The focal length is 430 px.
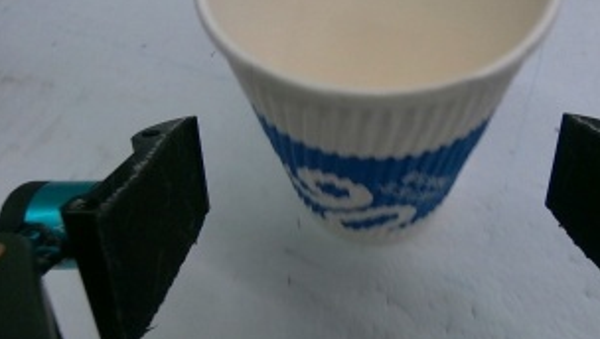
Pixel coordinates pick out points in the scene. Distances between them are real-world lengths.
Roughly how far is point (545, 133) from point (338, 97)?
130 mm

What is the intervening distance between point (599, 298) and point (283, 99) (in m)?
0.123

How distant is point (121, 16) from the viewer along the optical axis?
24.0 centimetres

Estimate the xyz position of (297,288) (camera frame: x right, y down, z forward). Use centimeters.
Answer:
(-0.1, 4.0, 14.6)

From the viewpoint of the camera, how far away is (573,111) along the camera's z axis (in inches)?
6.72

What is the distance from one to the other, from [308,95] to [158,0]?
0.660 ft

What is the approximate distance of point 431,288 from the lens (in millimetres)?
140

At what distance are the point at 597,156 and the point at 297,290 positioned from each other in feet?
0.325

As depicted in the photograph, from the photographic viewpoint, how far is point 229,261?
0.155 m

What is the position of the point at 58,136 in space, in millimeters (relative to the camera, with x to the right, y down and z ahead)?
(-104, -14, 197)

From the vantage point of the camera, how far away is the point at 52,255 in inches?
2.75

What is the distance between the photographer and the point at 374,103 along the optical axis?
0.077m

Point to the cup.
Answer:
(379,93)

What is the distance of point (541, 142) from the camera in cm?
16.4

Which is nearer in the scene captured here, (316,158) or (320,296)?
(316,158)

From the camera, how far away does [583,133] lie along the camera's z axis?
8.2 centimetres

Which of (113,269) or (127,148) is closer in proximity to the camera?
(113,269)

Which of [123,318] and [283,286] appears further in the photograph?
[283,286]
